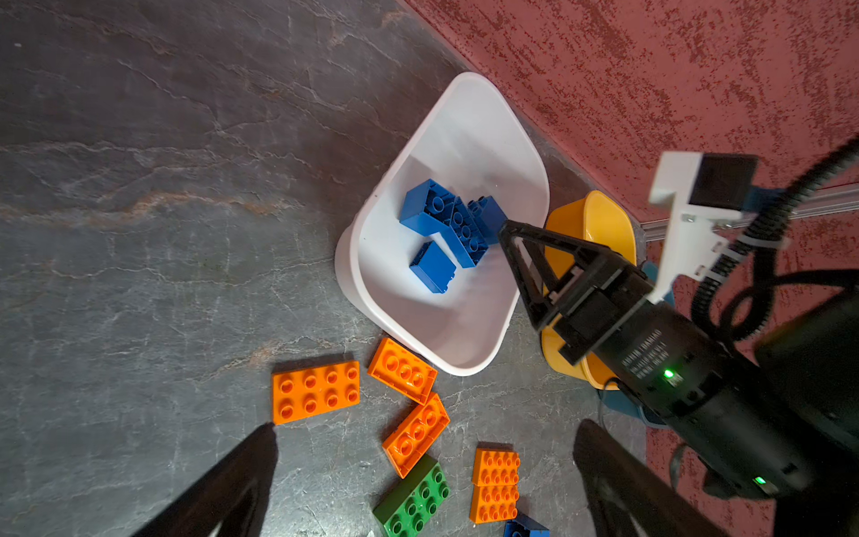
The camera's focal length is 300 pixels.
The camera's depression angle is 52°.
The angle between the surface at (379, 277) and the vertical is 89°.
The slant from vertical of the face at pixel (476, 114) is 8°.
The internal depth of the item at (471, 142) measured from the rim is 0.06m.
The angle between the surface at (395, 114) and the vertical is 90°.
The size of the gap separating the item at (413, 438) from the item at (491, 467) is 0.06m.
